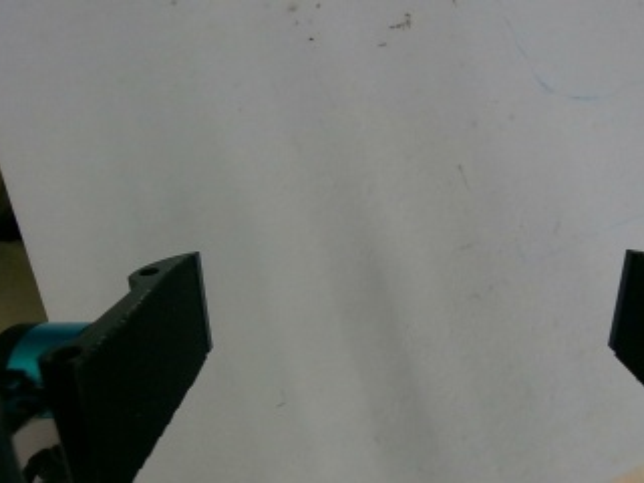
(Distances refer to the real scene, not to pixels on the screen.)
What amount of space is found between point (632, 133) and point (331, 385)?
0.22 m

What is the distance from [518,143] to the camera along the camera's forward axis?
23.9 centimetres

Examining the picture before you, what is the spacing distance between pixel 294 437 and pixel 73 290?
0.462 ft

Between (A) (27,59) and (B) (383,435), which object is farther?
(A) (27,59)

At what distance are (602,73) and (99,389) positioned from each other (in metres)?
0.29

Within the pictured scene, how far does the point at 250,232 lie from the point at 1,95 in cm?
16.2

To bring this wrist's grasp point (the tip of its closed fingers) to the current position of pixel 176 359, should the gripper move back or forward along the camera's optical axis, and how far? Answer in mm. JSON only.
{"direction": "back", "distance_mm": 21}

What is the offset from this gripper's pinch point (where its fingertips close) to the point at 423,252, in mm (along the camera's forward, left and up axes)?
(124, -36, 0)

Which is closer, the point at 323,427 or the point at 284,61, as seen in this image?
the point at 323,427

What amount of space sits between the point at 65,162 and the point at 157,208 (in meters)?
0.06

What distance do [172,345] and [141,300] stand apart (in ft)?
0.05

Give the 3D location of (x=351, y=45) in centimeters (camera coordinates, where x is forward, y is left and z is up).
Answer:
(25.2, -1.7, 11.4)

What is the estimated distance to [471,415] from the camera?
222mm

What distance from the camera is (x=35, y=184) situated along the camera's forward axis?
25.3cm

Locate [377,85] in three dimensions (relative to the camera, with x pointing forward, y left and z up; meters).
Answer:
(0.248, -0.032, 0.089)

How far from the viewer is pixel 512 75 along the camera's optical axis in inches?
9.60

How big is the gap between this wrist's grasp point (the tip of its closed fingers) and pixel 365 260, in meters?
0.12

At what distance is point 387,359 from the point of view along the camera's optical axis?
0.751ft

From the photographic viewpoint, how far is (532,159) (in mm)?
237

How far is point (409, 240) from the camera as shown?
23.6 centimetres

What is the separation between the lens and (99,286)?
0.24 meters

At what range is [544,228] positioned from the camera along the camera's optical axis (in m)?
0.23

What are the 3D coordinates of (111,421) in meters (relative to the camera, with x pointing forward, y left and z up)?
(0.069, 0.032, -0.027)

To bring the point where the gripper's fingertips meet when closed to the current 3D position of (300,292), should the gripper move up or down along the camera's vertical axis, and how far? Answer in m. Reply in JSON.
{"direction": "down", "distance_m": 0.021}
